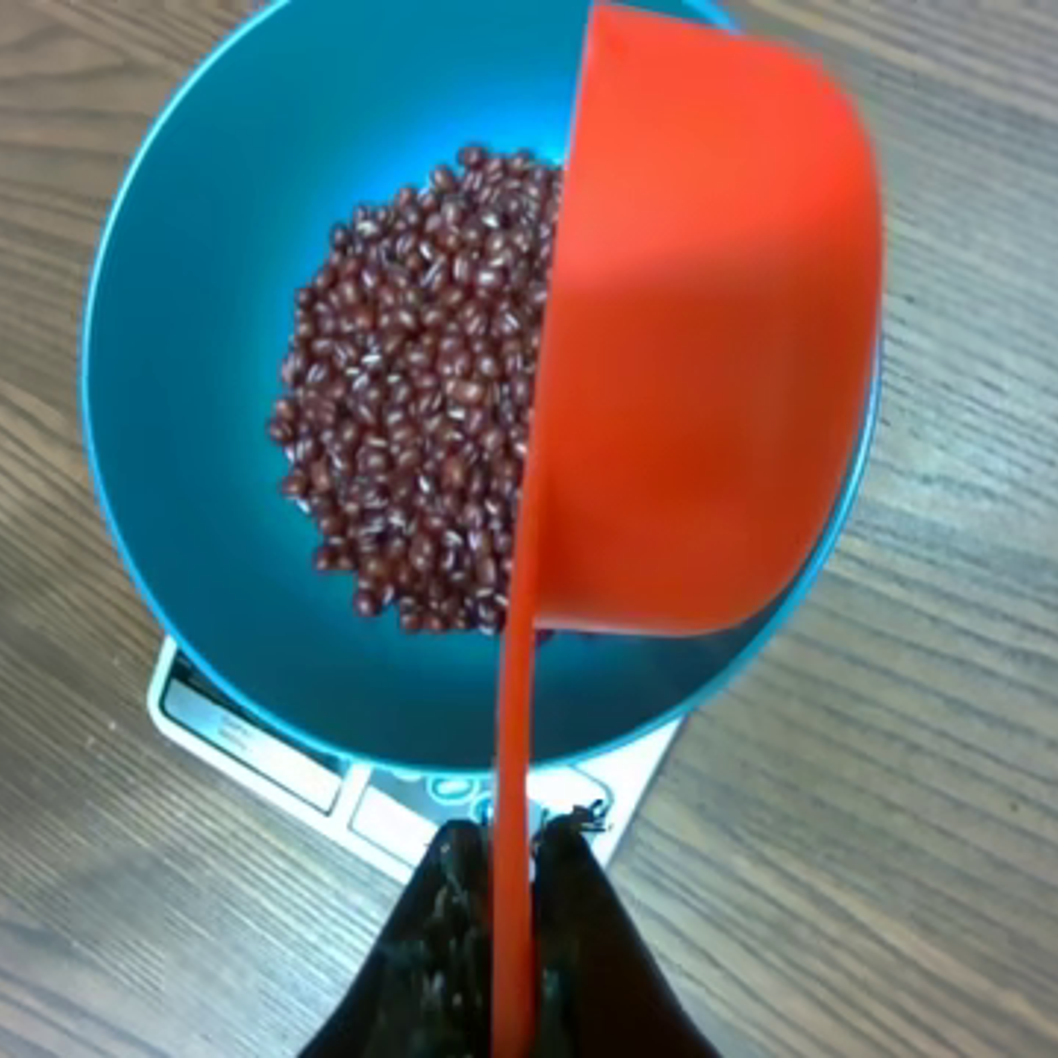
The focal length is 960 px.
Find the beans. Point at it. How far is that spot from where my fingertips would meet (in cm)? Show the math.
Where the fingertips would meet: pixel (530, 875), depth ≈ 9.5 cm
Beans: pixel (409, 386), depth ≈ 23.3 cm
Forward = object depth − fingertip depth = 23.3 − 9.5 = 13.8 cm
Right of the fingertips ≈ -3.0 cm
Down from the fingertips ≈ -6.9 cm
Straight-line distance = √(forward² + right² + down²) = √(13.8² + (-3.0)² + (-6.9)²) = 15.7 cm
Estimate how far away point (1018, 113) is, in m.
0.254
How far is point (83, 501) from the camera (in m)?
0.325
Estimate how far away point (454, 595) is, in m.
0.239
